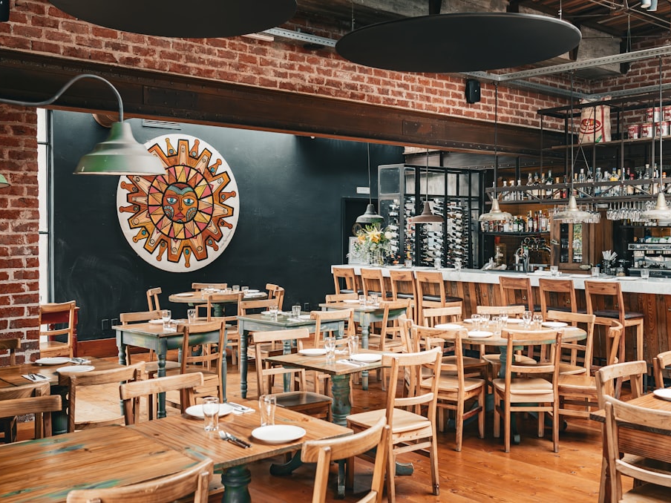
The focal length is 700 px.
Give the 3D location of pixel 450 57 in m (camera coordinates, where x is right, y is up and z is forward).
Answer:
(0.41, 0.68, 2.46)

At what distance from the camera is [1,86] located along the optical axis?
5.17 metres

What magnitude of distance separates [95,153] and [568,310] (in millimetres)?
5469

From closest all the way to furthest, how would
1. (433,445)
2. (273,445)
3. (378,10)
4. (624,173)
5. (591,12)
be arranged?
(273,445) < (433,445) < (378,10) < (591,12) < (624,173)

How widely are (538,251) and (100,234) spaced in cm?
696

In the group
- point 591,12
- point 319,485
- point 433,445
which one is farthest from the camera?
point 591,12

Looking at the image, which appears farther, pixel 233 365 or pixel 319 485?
pixel 233 365

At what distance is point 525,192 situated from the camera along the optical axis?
1059 centimetres

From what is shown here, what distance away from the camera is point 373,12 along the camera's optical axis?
6.50 metres

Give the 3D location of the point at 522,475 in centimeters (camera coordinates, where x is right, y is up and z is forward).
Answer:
(122, -147, 455)

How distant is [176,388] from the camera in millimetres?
3500

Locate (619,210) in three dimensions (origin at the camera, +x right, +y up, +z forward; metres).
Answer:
(3.45, 0.50, 8.44)

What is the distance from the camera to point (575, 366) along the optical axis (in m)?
5.78

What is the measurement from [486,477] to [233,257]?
287 inches

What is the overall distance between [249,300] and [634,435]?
694 centimetres

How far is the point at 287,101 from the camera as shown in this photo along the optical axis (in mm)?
6635

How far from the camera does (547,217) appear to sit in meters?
11.1

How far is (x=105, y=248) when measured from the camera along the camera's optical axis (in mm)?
9884

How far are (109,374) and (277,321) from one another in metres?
2.66

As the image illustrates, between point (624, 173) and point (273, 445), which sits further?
point (624, 173)

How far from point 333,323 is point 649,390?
331cm

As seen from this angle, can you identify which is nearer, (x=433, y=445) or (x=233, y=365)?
(x=433, y=445)

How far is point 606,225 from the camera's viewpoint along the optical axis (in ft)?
34.3
